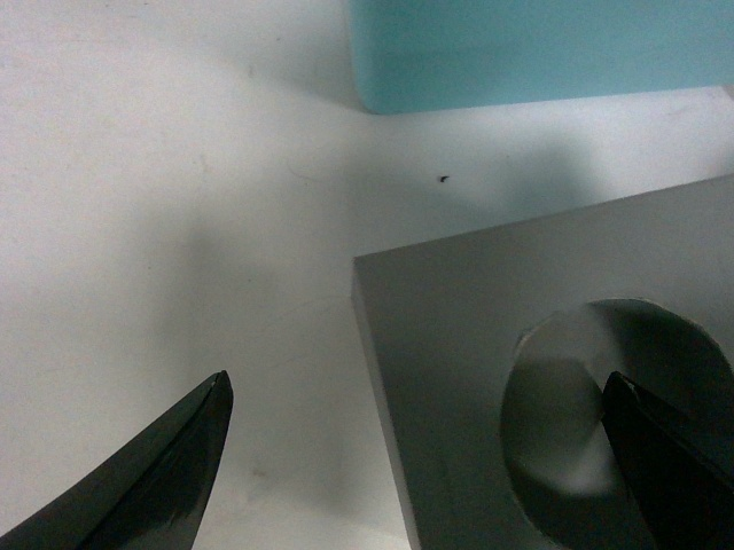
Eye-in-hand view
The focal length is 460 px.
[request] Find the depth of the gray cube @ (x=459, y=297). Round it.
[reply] I'd estimate 9 cm.
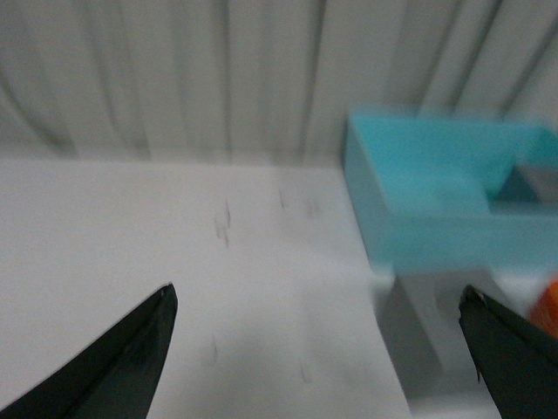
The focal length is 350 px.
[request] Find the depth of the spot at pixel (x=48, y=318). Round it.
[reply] I'd estimate 35 cm.
